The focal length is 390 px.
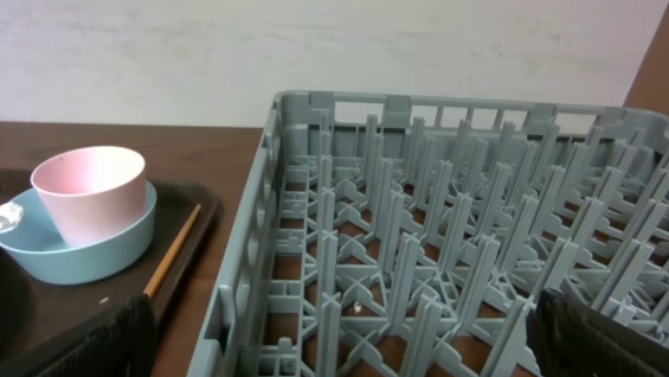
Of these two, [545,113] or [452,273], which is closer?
[452,273]

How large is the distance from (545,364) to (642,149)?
520mm

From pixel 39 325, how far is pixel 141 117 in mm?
388

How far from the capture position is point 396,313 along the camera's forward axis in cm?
26.9

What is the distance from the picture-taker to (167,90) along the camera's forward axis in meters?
0.57

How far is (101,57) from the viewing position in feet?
1.77

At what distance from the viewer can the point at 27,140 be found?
524mm

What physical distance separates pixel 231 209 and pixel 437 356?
0.25m

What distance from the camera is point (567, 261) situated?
25.4cm

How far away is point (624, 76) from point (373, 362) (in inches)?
24.33

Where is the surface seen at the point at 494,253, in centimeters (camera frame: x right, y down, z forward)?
(10.4, 4.2, 24.8)

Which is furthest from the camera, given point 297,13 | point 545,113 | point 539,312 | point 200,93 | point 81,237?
point 200,93

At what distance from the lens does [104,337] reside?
76 millimetres

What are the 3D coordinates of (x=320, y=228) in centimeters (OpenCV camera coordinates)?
(-1.1, 3.1, 29.9)

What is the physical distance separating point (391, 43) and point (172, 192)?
0.36 metres

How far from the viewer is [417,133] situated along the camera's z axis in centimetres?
45.9

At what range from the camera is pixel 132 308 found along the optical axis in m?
0.09

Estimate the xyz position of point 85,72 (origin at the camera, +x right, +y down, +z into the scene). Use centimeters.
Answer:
(-36.0, -16.7, 55.1)

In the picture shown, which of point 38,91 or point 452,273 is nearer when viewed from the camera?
point 452,273

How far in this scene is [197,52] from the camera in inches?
21.45

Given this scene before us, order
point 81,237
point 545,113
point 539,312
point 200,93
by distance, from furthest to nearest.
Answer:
point 200,93 → point 545,113 → point 81,237 → point 539,312

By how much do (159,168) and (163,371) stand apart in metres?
0.29

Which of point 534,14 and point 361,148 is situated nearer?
point 361,148
